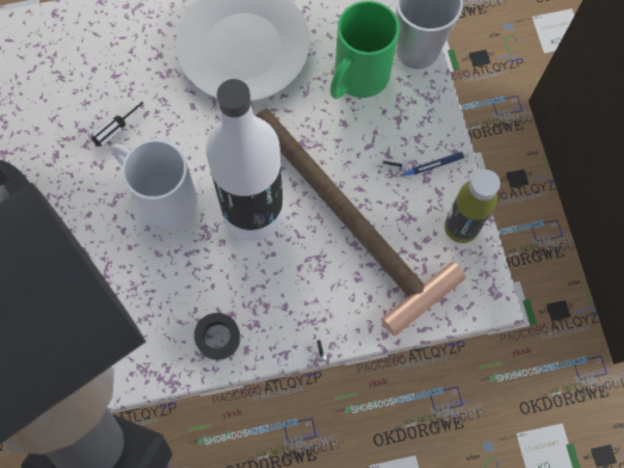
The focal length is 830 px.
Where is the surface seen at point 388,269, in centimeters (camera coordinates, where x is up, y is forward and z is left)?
(-4.2, 98.9, -9.1)

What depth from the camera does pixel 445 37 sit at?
1029mm

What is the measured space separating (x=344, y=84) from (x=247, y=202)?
9.82 inches

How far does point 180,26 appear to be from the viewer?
3.604 feet

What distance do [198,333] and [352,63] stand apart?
1.220 feet

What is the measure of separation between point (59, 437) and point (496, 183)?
1.946ft

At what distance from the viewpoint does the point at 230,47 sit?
1103mm

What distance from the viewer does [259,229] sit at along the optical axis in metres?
0.98

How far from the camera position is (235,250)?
1.02 metres

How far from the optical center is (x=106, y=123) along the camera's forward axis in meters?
1.05

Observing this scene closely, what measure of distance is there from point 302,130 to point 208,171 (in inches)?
5.17

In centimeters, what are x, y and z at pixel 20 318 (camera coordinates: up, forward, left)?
(-3.7, 36.4, 13.0)

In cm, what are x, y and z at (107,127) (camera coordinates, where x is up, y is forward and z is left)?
(13.5, 104.9, 25.8)

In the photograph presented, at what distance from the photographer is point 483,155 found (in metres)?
1.77

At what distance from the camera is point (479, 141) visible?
177.8cm

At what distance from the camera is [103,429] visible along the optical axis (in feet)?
1.58
